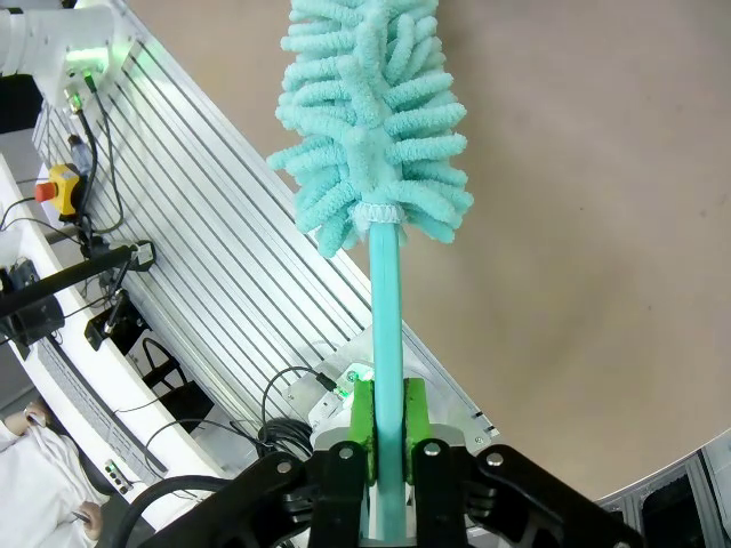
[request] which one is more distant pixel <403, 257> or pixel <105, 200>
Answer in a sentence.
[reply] The farther one is pixel <105, 200>.
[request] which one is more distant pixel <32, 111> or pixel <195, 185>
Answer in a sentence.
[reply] The farther one is pixel <32, 111>.
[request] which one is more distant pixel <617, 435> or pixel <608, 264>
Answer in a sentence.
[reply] The farther one is pixel <617, 435>.
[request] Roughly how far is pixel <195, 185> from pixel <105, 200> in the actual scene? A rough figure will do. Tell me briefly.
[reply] 0.25 m
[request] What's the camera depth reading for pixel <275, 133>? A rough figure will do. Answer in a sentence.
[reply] That's 0.35 m.
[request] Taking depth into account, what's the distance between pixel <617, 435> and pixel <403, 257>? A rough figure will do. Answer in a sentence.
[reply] The distance is about 0.27 m.
